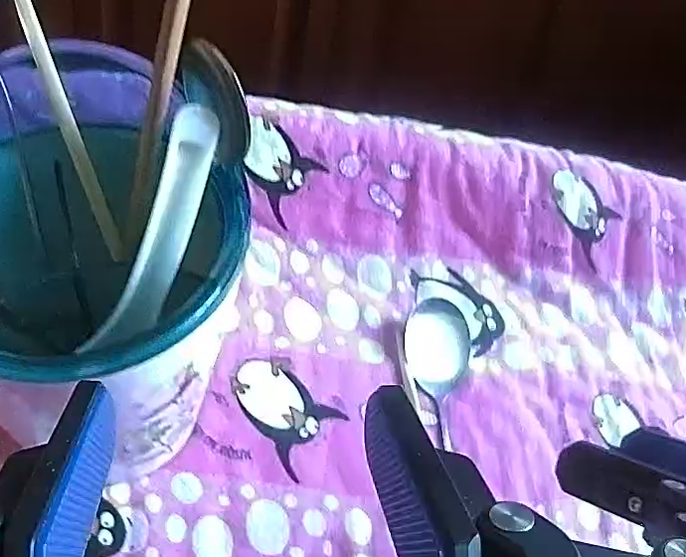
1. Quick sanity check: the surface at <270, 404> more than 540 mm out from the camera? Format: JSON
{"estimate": false}
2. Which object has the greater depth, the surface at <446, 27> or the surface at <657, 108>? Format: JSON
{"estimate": "surface at <657, 108>"}
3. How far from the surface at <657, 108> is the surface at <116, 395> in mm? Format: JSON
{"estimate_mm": 1189}
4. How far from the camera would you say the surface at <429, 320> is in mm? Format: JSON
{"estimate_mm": 330}
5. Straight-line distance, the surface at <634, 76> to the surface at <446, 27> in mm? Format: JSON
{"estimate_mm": 394}
